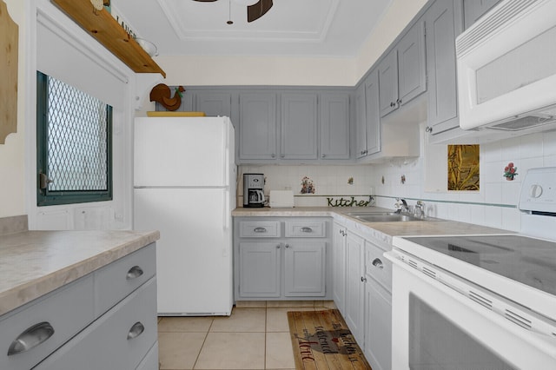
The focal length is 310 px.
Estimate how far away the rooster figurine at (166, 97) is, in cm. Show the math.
Edge pixels: (149, 96), (182, 96)
True size ≈ 34.3 cm
Size in pixels = 182 − 149 = 33 px
Depth = focal length × true size ÷ size in pixels = 310 × 34.3 ÷ 33 = 322.2 cm
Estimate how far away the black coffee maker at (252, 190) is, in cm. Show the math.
Edge pixels: (253, 173), (253, 207)
True size ≈ 37.2 cm
Size in pixels = 207 − 173 = 34 px
Depth = focal length × true size ÷ size in pixels = 310 × 37.2 ÷ 34 = 339.2 cm
